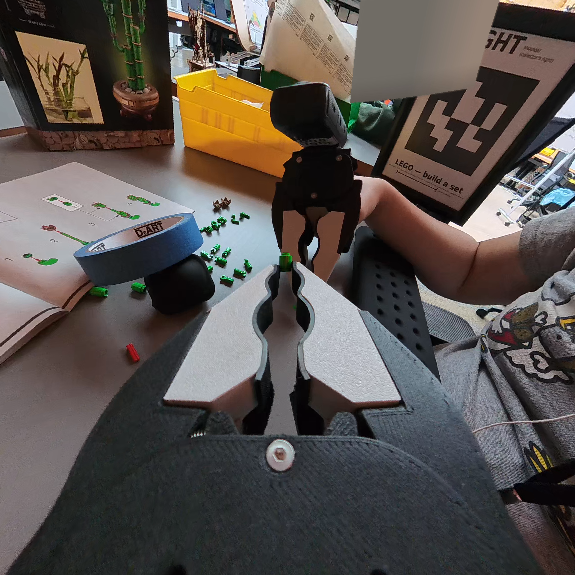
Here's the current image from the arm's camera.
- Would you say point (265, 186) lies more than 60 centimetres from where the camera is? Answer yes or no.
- No.
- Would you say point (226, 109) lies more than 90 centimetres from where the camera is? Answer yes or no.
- No.
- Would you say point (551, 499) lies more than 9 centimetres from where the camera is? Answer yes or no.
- Yes.
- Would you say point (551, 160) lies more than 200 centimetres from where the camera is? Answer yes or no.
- Yes.
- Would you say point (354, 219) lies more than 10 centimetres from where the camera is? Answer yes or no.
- Yes.
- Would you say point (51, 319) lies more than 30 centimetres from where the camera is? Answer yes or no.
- No.
